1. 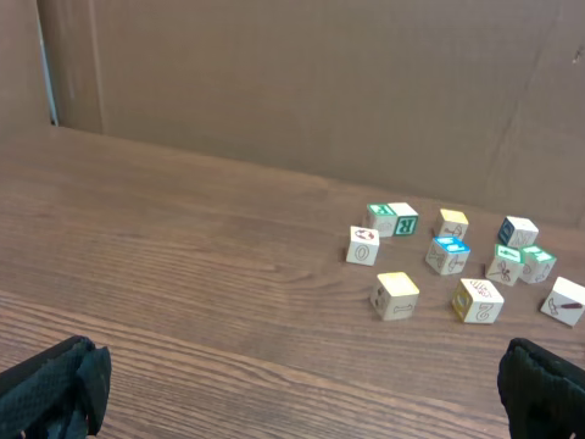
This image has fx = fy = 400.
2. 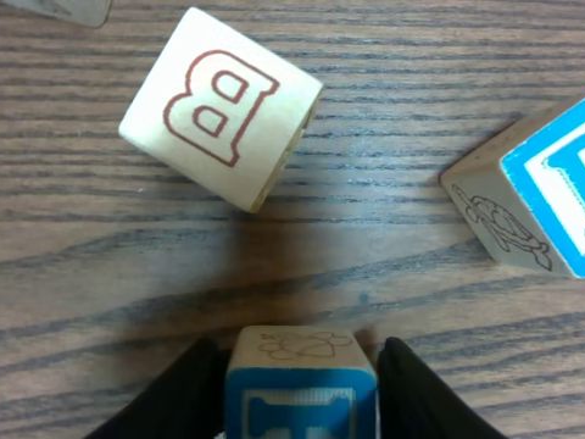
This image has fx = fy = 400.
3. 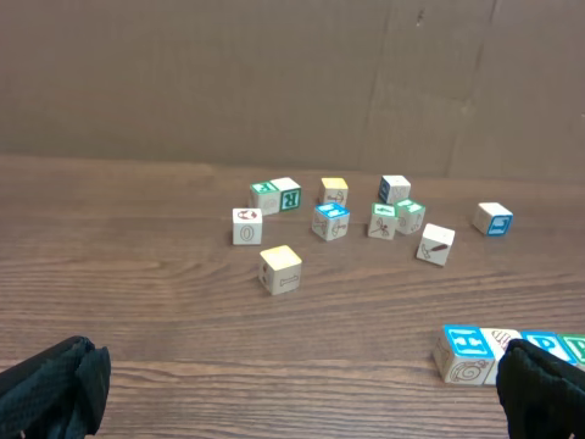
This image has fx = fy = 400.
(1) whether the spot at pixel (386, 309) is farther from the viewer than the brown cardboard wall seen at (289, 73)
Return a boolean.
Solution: False
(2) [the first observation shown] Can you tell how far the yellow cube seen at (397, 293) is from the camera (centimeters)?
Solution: 34.8 cm.
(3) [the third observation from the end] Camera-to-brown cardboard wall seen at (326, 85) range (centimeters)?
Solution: 58.2 cm.
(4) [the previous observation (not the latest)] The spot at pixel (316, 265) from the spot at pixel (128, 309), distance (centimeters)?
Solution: 5.2 cm.
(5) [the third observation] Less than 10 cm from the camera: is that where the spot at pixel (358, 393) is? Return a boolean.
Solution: False
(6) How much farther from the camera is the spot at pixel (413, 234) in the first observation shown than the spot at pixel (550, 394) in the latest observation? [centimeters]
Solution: 43.3 cm.
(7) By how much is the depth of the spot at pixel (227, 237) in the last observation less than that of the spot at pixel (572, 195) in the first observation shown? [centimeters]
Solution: 13.2 cm.
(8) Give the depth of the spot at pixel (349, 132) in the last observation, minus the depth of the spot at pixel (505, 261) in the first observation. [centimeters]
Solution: 18.7 cm.
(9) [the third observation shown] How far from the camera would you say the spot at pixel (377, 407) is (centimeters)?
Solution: 27.4 cm.
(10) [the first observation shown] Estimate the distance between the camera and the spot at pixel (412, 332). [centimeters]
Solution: 35.0 cm.
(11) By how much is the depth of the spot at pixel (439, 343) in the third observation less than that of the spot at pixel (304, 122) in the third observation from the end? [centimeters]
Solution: 30.9 cm.
